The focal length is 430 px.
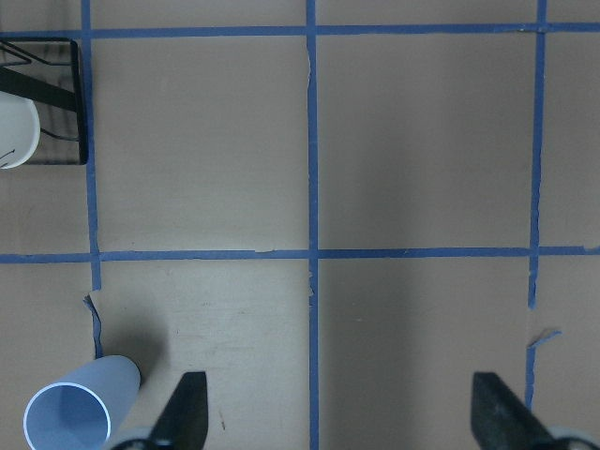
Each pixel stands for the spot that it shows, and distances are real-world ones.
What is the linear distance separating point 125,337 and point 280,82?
1.082 feet

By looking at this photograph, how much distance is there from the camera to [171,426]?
0.368 ft

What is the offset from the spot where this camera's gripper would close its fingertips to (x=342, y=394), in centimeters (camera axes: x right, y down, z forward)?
(3.3, 13.0, 32.7)

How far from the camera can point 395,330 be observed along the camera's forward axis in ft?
1.581

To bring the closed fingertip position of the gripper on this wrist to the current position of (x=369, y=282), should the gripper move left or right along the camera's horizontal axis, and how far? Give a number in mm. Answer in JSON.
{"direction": "right", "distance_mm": 62}

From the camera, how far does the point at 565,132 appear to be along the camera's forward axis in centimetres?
46.5

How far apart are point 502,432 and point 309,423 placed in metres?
0.404

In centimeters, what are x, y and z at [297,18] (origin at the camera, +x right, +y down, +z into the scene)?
(-0.5, -22.1, 46.0)

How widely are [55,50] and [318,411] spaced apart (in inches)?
19.04

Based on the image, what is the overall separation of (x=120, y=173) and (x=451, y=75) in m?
0.371

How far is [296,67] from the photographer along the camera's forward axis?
0.463 m

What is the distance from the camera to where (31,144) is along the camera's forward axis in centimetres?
39.4

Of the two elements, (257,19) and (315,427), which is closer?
(257,19)

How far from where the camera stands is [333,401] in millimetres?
488

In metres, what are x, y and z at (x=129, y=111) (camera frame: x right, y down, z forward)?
(-0.186, -0.125, 0.468)

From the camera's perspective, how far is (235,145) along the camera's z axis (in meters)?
0.470

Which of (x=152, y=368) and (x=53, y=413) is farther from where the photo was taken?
(x=152, y=368)

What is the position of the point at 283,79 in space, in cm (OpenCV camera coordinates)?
(-2.0, -15.8, 46.4)

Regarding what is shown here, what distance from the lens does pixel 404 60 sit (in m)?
0.462

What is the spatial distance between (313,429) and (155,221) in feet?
0.960

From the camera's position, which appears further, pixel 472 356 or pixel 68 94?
pixel 472 356

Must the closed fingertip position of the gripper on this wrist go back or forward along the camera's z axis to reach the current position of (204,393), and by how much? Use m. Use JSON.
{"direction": "back", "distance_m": 0.019}

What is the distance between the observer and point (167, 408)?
4.77 inches

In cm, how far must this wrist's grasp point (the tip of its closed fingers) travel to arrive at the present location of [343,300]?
32.3

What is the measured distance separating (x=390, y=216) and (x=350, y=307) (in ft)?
0.359
